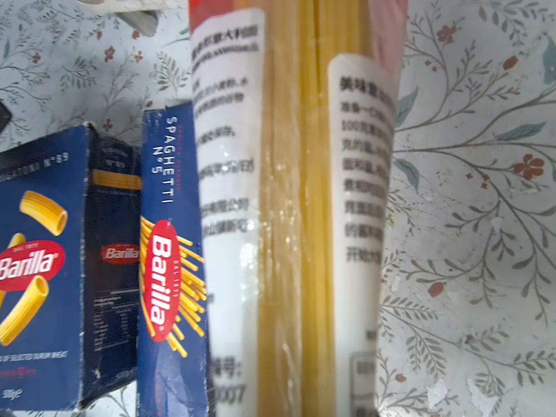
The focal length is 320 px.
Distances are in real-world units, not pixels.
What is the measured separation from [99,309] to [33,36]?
1.251ft

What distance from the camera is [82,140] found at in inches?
10.48

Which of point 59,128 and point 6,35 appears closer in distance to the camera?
point 59,128

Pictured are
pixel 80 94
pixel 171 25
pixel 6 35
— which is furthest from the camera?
pixel 6 35

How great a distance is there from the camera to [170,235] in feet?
0.831

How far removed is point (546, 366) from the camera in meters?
0.179

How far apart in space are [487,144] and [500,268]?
0.252ft

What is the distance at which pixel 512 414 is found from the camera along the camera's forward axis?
183mm

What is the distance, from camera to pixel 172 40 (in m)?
0.337

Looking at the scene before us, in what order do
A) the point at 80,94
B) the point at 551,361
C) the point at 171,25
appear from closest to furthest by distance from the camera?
1. the point at 551,361
2. the point at 171,25
3. the point at 80,94

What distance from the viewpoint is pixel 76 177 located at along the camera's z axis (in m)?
0.265

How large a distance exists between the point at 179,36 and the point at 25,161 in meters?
0.176

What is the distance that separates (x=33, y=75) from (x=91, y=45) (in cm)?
9.9

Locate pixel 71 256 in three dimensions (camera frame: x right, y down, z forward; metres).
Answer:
(-0.151, 0.034, 0.252)

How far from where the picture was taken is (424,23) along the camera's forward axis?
23.4cm

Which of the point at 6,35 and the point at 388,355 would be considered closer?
the point at 388,355

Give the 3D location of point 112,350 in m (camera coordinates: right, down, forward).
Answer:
(-0.120, 0.098, 0.248)

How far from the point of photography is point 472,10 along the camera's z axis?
0.221 meters

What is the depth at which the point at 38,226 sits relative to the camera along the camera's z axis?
0.275 m

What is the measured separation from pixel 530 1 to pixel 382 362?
25.1cm

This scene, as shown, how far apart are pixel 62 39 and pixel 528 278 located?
1.717ft

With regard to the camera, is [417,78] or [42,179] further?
[42,179]

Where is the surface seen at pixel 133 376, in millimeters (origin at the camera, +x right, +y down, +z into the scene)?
(-111, 123, 262)
